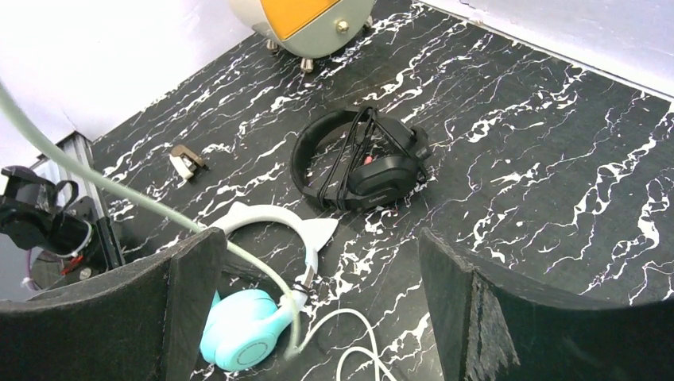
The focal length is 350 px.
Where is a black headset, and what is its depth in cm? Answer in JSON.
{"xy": [377, 182], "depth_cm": 40.8}
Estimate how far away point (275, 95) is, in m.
0.645
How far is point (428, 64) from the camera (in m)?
0.579
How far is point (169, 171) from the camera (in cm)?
61.0
